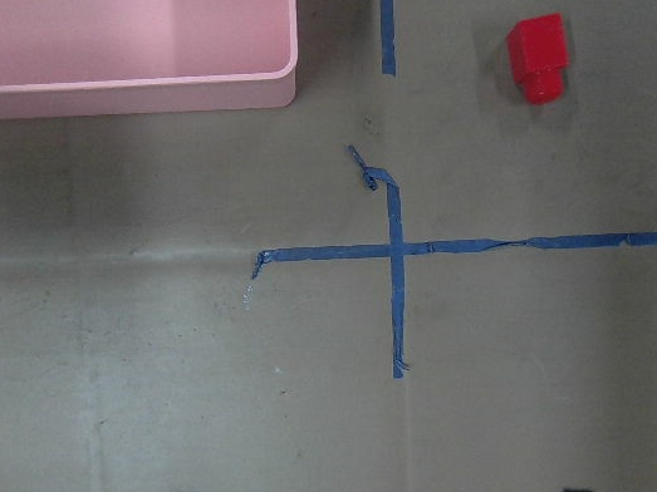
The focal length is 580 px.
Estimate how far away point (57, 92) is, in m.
0.355
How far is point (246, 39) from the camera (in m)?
0.446
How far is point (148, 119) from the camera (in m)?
0.453
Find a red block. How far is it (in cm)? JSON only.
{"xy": [538, 47], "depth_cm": 41.5}
